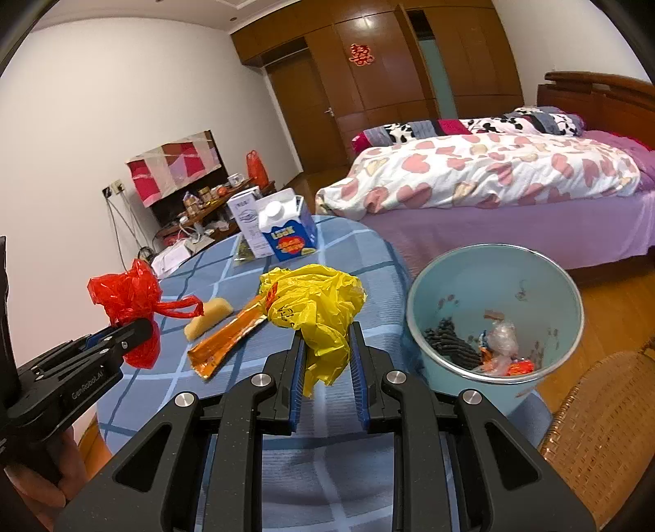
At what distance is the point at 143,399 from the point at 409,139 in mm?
1746

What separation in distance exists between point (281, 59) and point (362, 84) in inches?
60.59

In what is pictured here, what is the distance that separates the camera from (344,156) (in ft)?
12.183

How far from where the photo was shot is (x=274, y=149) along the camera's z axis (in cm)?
338.9

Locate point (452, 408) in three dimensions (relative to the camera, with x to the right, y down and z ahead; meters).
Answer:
(0.041, 0.044, 0.063)

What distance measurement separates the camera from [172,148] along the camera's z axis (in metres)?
1.501

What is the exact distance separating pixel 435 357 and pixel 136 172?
5.939 feet

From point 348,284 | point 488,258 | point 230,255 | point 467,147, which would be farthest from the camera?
point 467,147

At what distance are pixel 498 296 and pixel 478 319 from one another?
0.195 feet

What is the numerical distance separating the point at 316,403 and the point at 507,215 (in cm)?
81.9

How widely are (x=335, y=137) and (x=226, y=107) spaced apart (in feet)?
5.865

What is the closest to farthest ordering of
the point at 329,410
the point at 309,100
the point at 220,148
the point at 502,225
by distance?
the point at 329,410
the point at 502,225
the point at 220,148
the point at 309,100

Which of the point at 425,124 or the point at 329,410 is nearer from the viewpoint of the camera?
the point at 329,410

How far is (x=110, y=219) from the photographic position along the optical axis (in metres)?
1.190

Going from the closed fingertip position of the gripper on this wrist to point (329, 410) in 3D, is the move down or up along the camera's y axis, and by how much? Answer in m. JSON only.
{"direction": "down", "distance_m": 0.081}

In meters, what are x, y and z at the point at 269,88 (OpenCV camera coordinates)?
(-0.893, -2.928, 3.285)

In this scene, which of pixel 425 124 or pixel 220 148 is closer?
pixel 425 124

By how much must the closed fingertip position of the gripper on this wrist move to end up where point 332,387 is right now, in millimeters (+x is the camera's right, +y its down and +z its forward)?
(6, 67, 74)

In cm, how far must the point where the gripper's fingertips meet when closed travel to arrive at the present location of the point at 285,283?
3.8

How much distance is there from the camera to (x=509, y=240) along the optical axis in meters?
0.700

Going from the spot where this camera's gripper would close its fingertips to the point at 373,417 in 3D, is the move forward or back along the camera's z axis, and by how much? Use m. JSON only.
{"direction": "back", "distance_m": 0.067}

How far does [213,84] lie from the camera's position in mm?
2122

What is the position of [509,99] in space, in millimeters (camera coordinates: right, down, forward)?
(2472, -2254, 2095)

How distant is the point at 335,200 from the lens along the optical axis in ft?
2.742

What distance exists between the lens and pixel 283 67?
9.932 feet

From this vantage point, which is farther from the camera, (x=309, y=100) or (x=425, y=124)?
(x=309, y=100)

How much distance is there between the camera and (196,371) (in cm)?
27.0
